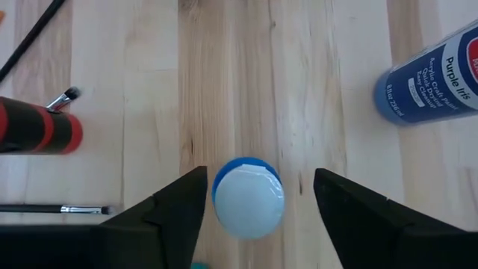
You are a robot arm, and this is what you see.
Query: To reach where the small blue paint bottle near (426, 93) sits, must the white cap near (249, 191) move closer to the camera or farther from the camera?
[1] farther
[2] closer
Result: 1
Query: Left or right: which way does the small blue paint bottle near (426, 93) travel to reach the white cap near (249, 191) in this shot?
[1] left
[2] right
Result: 1
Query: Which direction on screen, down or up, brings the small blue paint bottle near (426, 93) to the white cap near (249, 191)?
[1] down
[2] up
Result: 1
